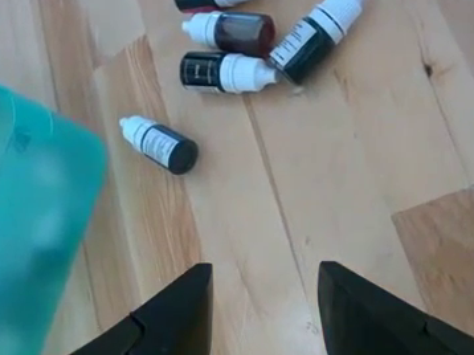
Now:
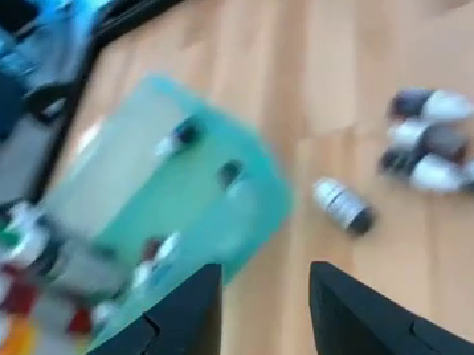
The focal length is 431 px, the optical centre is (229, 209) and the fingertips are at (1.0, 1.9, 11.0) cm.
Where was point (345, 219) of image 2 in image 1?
[161, 158]
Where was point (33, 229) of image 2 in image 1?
out of view
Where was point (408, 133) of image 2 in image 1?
[201, 29]
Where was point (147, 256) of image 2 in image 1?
out of view
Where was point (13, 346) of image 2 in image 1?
out of view
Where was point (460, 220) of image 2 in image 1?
[285, 118]
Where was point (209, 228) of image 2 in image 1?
[19, 218]
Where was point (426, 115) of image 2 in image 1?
[216, 0]
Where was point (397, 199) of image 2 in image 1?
[214, 112]
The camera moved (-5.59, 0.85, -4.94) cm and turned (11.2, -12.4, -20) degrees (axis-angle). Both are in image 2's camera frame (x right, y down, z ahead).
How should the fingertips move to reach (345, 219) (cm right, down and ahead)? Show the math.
Same point in image 1: (161, 158)
Lens distortion: small
Without the rotation = (161, 158) rotated by (-11.2, 12.4, 20) degrees = (260, 237)
Disparity in x = 260 - 345 = -85 px
Pixels from centre = 260 - 229 = 31 px
Depth = (focal length * move right - pixels from centre * move ahead) / disparity = (431 * (-5.59) - 31 * (-4.94)) / (-85) = (-2409.29 - (-153.14)) / (-85) = -2256.15 / (-85) = 26.5 cm
Right of the camera = (x - centre x) * depth / focal length = (345 - 229) * 26.5 / 431 = 7.1 cm
Down from the camera = (y - centre y) * depth / focal length = (219 - 209) * 26.5 / 431 = 0.6 cm
Offset = (right, down, depth) - fingertips = (7.1, 0.6, 26.5) - (1.0, 1.9, 11.0) = (6.1, -1.3, 15.5) cm
Between the fingers? no
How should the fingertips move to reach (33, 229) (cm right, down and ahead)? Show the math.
Same point in image 1: out of view, so can't triangulate
Estimated depth ≈ 32.3 cm
Right of the camera = (x - centre x) * depth / focal length = (33 - 229) * 32.3 / 431 = -14.7 cm
Down from the camera = (y - centre y) * depth / focal length = (229 - 209) * 32.3 / 431 = 1.5 cm
Offset = (right, down, depth) - fingertips = (-14.7, 1.5, 32.3) - (1.0, 1.9, 11.0) = (-15.7, -0.4, 21.3) cm
Between the fingers? no
